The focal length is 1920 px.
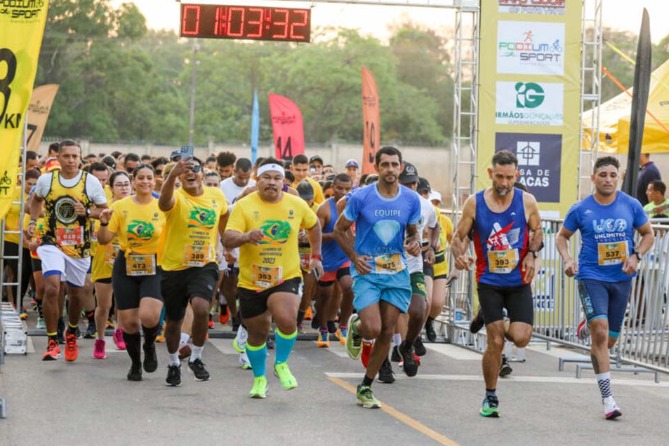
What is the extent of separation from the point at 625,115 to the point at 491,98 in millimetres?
10275

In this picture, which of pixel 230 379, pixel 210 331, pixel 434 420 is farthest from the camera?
pixel 210 331

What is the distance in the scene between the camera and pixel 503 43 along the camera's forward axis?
2362cm

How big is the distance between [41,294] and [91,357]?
455 centimetres

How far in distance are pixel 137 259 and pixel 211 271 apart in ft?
2.77

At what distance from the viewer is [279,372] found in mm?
15531

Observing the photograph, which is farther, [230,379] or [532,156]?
[532,156]

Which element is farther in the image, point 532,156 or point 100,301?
point 532,156

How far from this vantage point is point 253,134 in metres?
40.6

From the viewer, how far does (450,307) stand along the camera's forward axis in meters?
23.7

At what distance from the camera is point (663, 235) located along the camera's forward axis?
19.0 m

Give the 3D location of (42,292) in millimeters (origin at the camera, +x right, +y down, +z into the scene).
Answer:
(-3626, 867, 23815)

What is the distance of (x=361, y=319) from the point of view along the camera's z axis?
15.4 meters

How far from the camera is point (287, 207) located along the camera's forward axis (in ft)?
51.3

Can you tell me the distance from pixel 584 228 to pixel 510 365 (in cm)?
506

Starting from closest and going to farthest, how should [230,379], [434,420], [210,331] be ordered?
[434,420], [230,379], [210,331]

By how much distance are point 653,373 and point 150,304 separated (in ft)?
20.4

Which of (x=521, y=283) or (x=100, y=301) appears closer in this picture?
(x=521, y=283)

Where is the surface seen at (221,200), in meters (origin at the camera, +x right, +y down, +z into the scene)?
(-1.01, -0.20, 17.10)

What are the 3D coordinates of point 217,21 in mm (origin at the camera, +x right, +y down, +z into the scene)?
(-1538, -2664, 25320)

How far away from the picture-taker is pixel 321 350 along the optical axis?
21591mm

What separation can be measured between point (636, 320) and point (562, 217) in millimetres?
5019

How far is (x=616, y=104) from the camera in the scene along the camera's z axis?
127ft
